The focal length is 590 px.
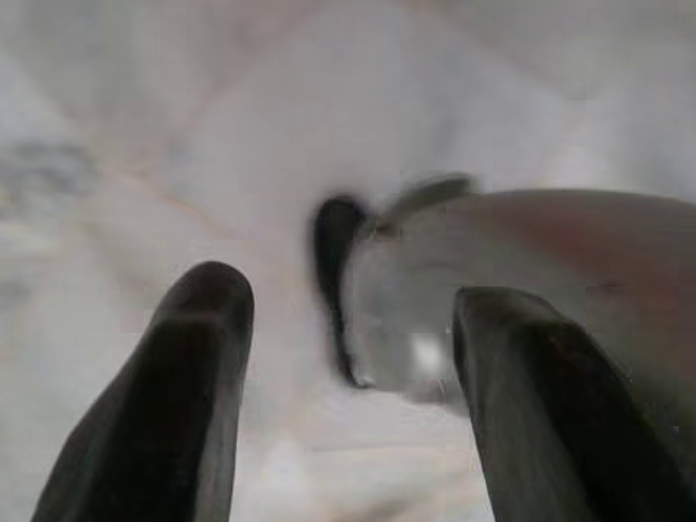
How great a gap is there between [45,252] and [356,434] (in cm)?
38.4

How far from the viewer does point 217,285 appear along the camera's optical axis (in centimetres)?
9.0

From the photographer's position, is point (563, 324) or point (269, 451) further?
point (269, 451)

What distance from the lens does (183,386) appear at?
0.210ft

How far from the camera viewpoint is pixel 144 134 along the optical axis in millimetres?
595

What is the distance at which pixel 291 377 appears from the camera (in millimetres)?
631

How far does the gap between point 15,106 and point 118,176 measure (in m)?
0.127

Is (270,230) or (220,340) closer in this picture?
(220,340)

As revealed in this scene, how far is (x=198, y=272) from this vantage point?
95mm

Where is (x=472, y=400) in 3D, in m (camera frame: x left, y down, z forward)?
(-0.020, 0.022, 0.095)

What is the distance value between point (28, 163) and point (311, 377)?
14.61 inches

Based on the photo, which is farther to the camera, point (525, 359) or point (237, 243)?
point (237, 243)

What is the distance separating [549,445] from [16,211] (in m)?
0.658

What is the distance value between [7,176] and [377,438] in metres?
0.478

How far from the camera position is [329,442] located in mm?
641

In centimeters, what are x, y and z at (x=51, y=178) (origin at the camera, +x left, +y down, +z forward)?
(30.8, -8.6, 60.0)

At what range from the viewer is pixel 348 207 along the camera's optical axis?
0.606 m

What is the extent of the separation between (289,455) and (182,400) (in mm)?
615

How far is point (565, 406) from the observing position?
0.219ft

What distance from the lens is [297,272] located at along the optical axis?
0.617 meters

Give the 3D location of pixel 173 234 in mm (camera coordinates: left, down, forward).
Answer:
(182, -27, 610)
